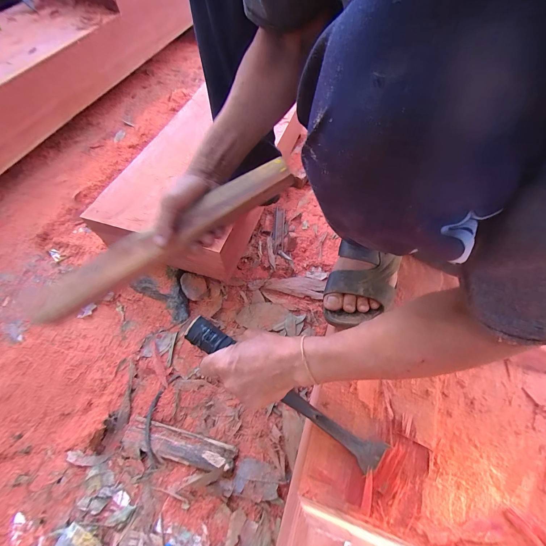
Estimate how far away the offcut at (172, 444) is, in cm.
53.7
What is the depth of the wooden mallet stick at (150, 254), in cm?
37.1
